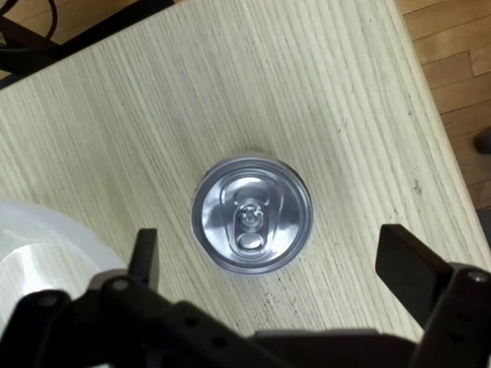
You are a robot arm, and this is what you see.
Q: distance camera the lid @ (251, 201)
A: 0.18 meters
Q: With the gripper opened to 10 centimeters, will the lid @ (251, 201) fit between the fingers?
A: yes
